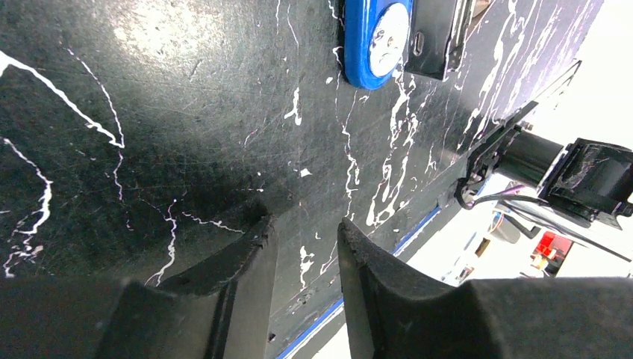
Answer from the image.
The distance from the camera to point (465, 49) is two hundred eleven millimetres.
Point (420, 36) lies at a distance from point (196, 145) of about one hundred fourteen millimetres.
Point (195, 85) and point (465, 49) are one hundred eighty-nine millimetres apart.
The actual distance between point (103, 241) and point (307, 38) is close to ninety-three millimetres.
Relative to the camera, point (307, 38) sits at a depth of one hundred thirteen millimetres.
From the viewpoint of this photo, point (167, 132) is ninety-three millimetres away.
